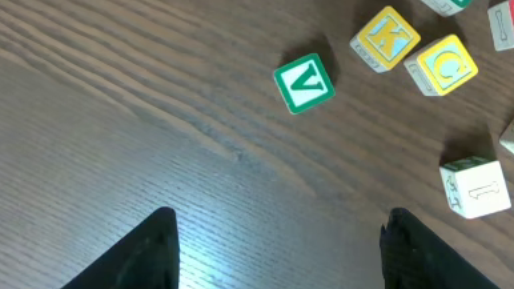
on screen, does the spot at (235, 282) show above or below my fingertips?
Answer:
below
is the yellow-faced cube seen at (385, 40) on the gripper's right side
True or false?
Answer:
true
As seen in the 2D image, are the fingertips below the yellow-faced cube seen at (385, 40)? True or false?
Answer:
true
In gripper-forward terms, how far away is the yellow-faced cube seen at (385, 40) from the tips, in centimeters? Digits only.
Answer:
18
